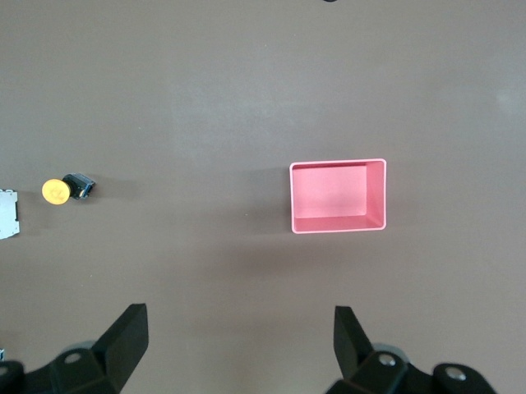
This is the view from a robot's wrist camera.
Should the hand be moved left or right to match up with the yellow button? left
Should the hand be moved left or right to match up with the pink bin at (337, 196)? right
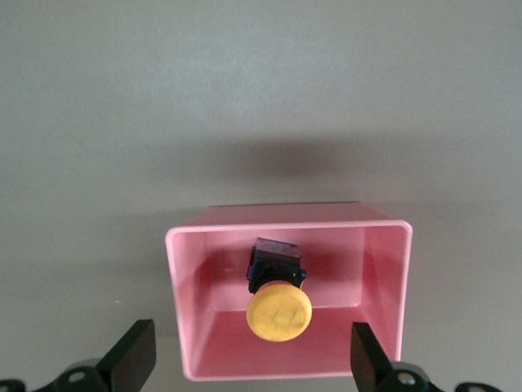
Should the hand be moved left or right to match up with the pink bin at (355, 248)? right
Should the hand be moved left or right to match up with the yellow button? right
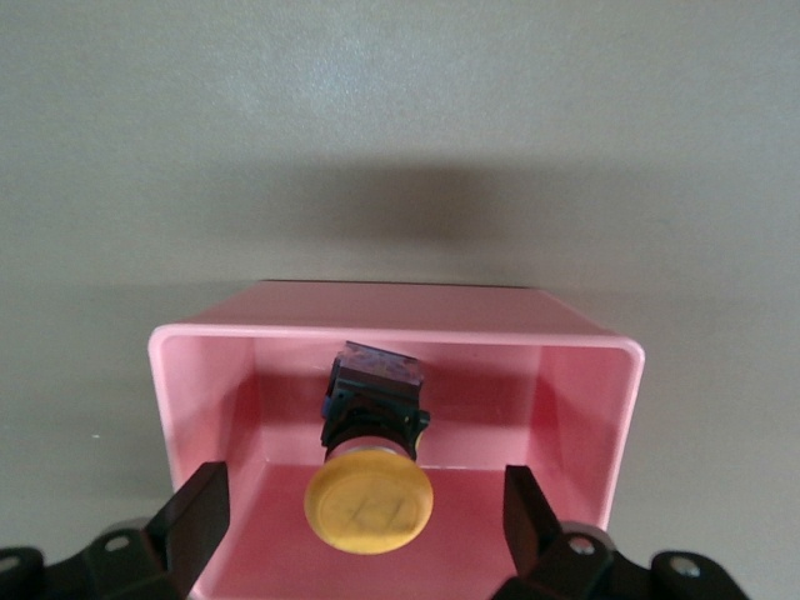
Should the hand be moved left or right to match up with the pink bin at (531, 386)? right
